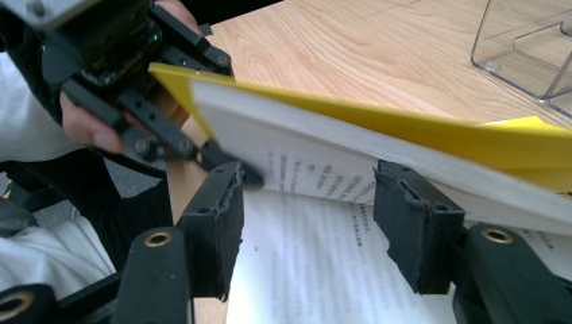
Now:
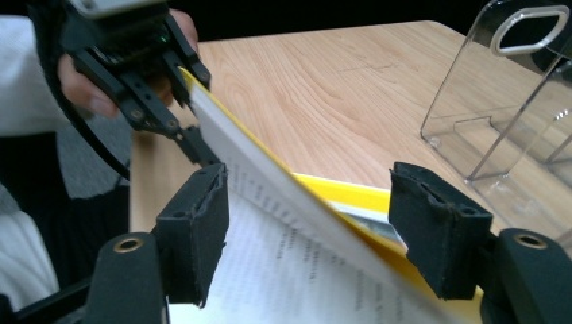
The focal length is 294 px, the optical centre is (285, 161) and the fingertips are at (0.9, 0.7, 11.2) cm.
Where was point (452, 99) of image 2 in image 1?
[504, 16]
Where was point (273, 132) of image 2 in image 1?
[301, 93]
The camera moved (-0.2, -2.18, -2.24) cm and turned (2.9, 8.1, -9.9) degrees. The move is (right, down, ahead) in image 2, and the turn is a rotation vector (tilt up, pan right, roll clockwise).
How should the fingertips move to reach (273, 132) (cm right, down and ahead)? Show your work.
Same point in image 1: (301, 93)
Lens distortion: small
With the camera's turn undone = (301, 93) rotated by (-2.9, -8.1, 9.9) degrees = (270, 109)
Disparity in y = 109 − 132 = -23 px
Pixels from centre = 109 − 161 = -52 px
Depth = (focal length × move down − pixels from centre × move ahead) / disparity = (294 × (-2.18) − (-52) × (-2.24)) / (-23) = (-640.92 − 116.48) / (-23) = -757.4 / (-23) = 32.9 cm
Right of the camera = (x − centre x) × depth / focal length = (273 − 285) × 32.9 / 294 = -1.3 cm
Down from the camera = (y − centre y) × depth / focal length = (132 − 161) × 32.9 / 294 = -3.2 cm
Offset = (right, down, depth) − fingertips = (-1.3, -3.2, 32.9) − (0.9, 0.7, 11.2) = (-2.2, -3.9, 21.7) cm
Between the fingers? no
